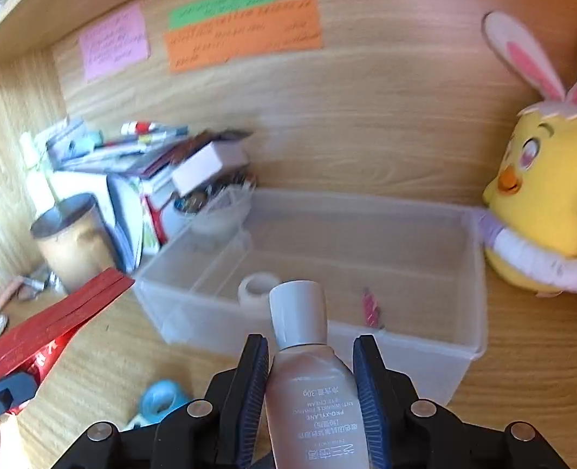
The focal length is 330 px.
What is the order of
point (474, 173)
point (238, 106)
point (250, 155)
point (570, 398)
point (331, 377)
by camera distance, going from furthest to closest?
point (250, 155) > point (238, 106) > point (474, 173) > point (570, 398) > point (331, 377)

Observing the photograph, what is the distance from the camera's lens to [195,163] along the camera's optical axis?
0.379 m

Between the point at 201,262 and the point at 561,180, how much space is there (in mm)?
326

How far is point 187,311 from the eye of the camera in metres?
0.238

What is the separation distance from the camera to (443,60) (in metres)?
0.292

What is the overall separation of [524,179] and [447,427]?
9.35 inches

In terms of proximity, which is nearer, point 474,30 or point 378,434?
point 378,434

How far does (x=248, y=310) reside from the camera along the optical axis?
20.6cm

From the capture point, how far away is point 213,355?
269 millimetres

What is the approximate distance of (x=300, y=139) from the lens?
0.401 metres

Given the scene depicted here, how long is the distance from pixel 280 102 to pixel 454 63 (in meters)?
0.205

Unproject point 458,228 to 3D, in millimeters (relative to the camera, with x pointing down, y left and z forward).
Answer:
(-7, -153, 276)

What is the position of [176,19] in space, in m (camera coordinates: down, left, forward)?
(-0.280, 0.146, 0.350)

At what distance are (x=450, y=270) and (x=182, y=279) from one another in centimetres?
25.7

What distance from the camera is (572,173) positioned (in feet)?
0.586

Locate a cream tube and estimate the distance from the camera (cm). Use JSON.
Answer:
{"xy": [319, 424], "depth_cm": 9.0}

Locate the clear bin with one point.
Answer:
[422,251]

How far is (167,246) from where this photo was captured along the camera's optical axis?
0.917 feet

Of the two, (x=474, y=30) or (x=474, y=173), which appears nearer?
(x=474, y=30)
